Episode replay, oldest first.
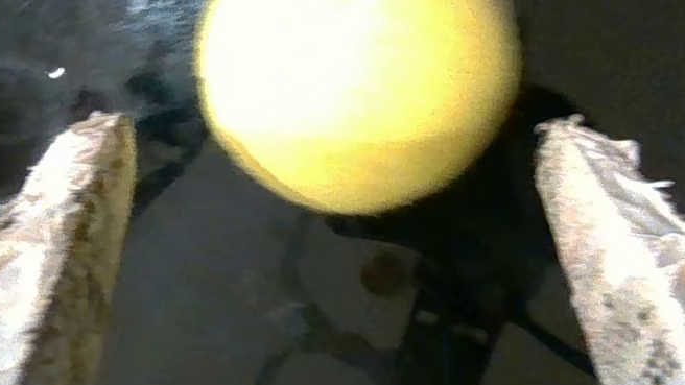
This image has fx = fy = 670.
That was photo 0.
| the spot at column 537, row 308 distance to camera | 18.6 cm |
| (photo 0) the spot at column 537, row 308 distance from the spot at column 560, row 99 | 5.6 cm |
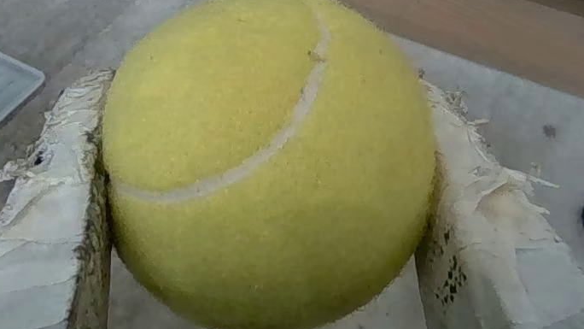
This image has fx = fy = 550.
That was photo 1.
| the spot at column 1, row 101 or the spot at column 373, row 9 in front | The spot at column 1, row 101 |
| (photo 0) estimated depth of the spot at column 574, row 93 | 17.7 cm |
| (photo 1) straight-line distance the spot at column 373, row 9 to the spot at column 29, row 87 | 72.2 cm |
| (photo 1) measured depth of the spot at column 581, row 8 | 124.2 cm |
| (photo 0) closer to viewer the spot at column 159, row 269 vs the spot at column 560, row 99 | The spot at column 560, row 99 |
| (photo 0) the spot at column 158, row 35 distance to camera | 19.3 cm |
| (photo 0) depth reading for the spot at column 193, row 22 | 19.0 cm |
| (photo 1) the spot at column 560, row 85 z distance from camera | 108.9 cm |
